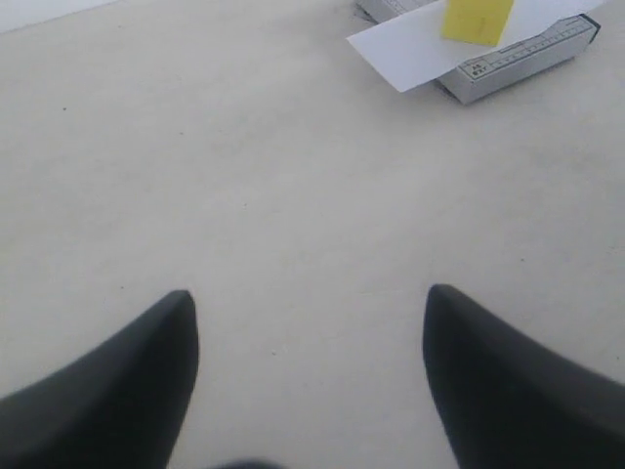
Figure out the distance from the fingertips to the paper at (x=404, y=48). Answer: 44.5 cm.
